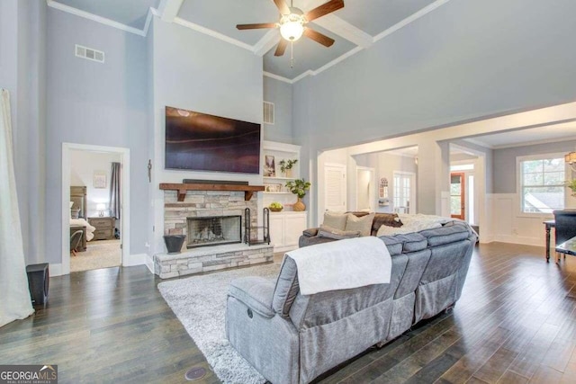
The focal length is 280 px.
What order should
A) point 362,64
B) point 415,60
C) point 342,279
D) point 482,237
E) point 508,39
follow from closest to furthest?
point 342,279
point 508,39
point 415,60
point 362,64
point 482,237

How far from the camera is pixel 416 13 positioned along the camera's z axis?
14.1 feet

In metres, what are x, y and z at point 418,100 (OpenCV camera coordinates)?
(2.04, -1.43, 4.33)

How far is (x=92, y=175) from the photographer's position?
8.21 metres

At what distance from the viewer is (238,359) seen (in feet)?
6.93

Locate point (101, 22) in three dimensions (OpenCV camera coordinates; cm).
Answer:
(-314, -286, 466)

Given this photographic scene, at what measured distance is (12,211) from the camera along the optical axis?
2.87 m

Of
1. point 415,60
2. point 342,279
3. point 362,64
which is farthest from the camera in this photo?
point 362,64

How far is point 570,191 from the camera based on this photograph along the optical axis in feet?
22.4

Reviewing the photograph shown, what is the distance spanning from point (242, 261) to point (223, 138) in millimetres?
2215

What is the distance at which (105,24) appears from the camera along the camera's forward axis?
4703 millimetres

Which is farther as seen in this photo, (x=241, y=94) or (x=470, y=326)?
(x=241, y=94)

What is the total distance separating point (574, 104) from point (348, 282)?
4740 mm

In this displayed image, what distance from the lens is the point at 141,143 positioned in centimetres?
504

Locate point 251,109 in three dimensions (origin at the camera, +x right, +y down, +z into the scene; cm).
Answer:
(-73, -165, 554)

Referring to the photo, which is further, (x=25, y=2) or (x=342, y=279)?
(x=25, y=2)

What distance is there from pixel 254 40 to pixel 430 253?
15.7ft

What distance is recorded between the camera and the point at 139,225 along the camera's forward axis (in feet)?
16.4

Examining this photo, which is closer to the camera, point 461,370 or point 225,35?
point 461,370

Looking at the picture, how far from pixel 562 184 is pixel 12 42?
35.6ft

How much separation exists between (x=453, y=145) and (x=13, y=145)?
299 inches

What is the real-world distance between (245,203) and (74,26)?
13.1ft

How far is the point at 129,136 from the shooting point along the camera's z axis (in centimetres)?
494
